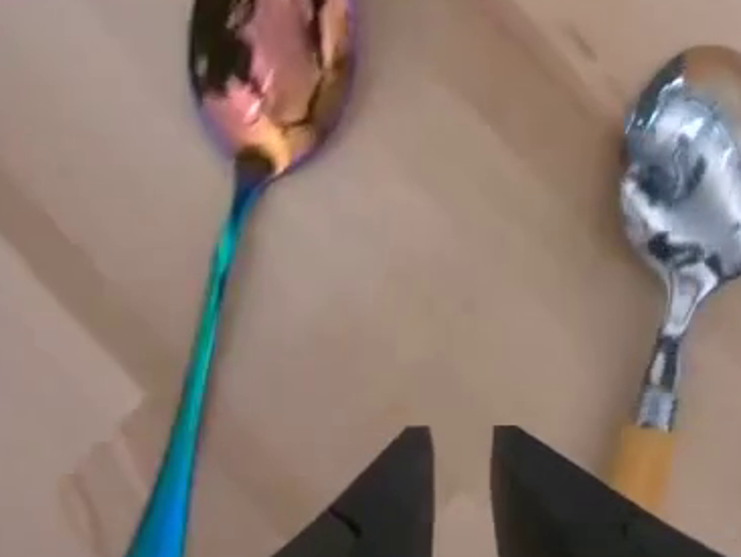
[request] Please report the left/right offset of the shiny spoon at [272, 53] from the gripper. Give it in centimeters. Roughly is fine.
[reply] Approximately 4 centimeters to the left.
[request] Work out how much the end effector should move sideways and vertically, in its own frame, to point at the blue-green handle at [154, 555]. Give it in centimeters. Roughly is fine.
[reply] To center the blue-green handle at [154, 555] on the tool axis, the gripper moves 8 centimeters to the left and 7 centimeters down.
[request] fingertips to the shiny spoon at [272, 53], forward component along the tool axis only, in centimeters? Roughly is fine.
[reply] 7 centimeters.
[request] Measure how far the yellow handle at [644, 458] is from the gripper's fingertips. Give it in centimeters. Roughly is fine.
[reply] 8 centimeters from the fingertips.
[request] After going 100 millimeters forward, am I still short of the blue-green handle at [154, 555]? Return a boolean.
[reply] false
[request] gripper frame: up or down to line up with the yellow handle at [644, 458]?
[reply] To aim directly at the yellow handle at [644, 458], the end effector must shift, in its own frame, down.
